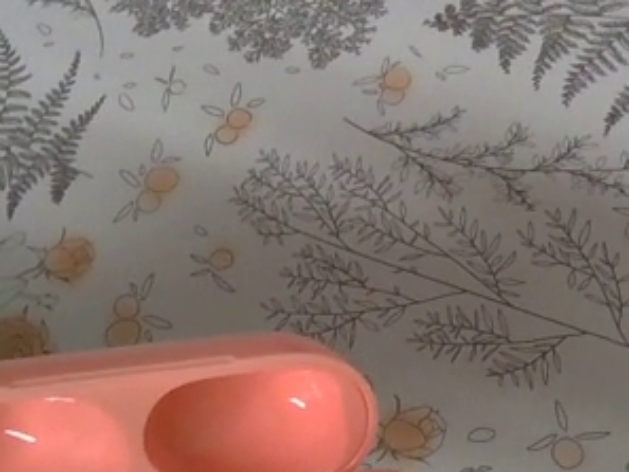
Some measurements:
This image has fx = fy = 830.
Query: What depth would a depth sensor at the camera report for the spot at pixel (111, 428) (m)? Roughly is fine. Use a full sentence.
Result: The camera is separated from the spot at pixel (111, 428) by 0.10 m.
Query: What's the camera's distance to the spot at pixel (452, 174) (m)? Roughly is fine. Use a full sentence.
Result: The spot at pixel (452, 174) sits 0.29 m from the camera.
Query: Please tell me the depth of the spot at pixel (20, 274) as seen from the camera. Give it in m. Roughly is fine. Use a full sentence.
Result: From the lens, the spot at pixel (20, 274) is about 0.31 m away.
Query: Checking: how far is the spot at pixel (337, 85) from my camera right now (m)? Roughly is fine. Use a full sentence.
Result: From where the picture was taken, the spot at pixel (337, 85) is about 0.32 m away.
